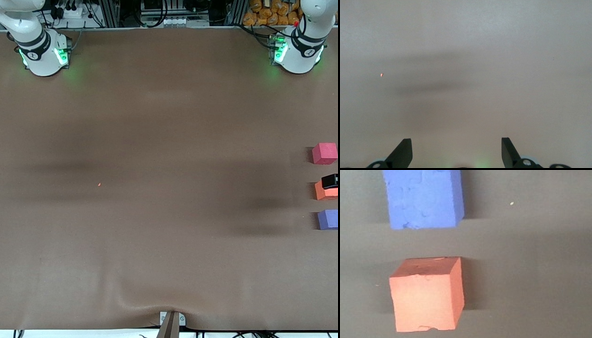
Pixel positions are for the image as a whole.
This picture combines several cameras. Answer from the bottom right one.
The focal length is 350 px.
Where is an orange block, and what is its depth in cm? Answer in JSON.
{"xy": [427, 294], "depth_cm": 34.5}
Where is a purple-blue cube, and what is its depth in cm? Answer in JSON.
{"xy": [424, 196], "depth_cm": 31.8}
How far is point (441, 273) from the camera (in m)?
0.347
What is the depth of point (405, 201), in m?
0.319
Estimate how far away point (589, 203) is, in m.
0.375
